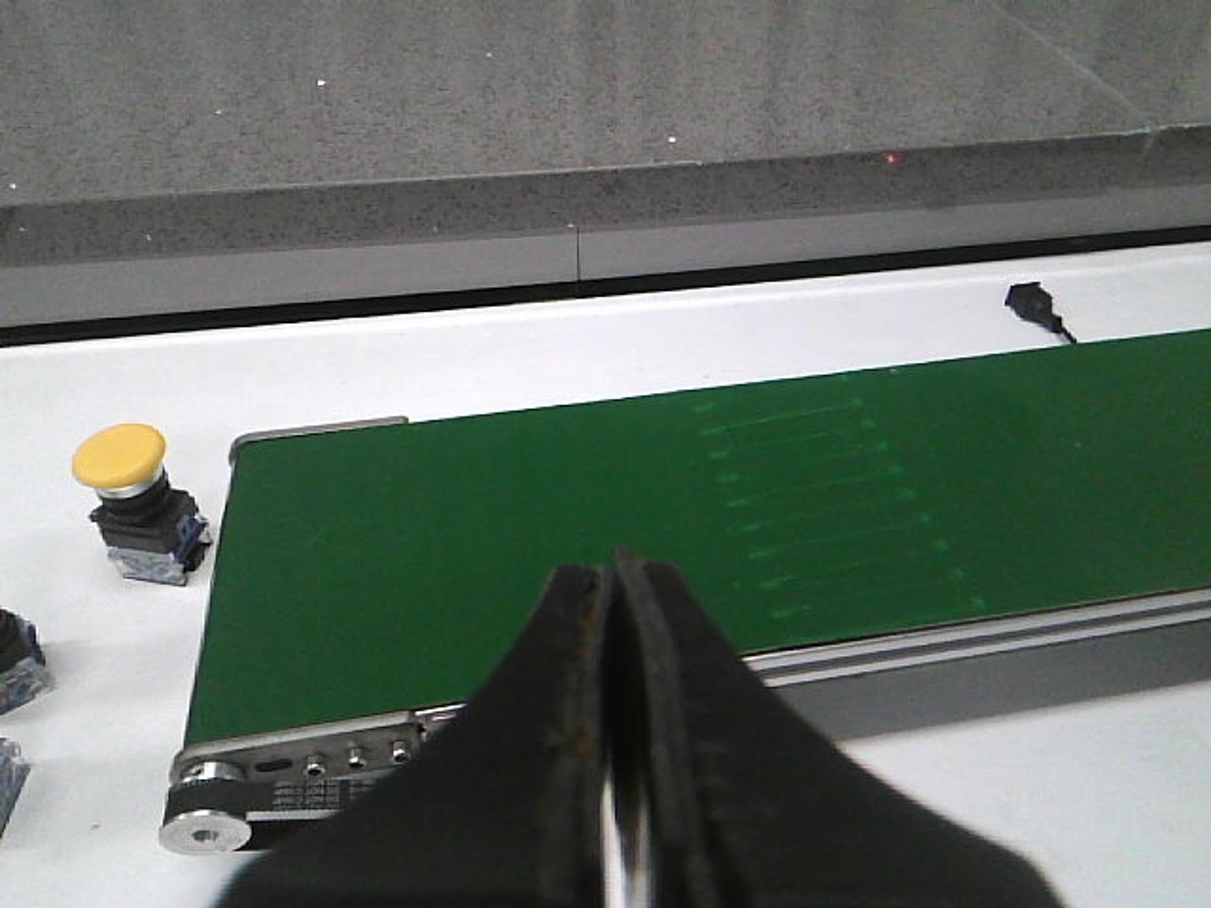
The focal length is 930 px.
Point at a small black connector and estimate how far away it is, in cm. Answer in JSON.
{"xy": [1028, 301], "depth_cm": 60.2}
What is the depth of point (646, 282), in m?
0.632
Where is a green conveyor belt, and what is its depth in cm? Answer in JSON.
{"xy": [911, 496], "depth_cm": 39.7}
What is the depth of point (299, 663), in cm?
33.8
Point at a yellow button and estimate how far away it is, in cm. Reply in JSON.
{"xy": [123, 454], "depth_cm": 40.9}
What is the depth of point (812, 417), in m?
0.435
